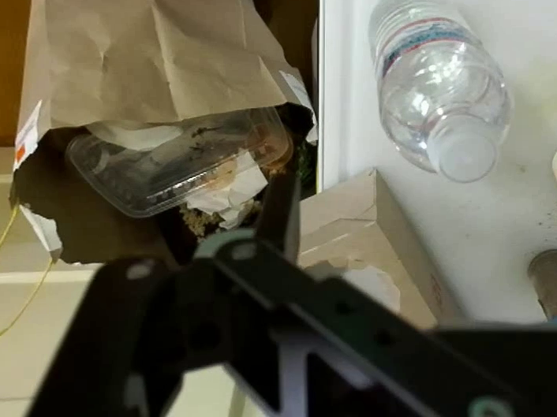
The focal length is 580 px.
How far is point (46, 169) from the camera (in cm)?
61.2
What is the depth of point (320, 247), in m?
0.407
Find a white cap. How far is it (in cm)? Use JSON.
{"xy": [463, 142], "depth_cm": 23.3}
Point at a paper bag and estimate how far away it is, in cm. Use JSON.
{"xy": [155, 51], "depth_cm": 59.2}
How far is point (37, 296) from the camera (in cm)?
100.6
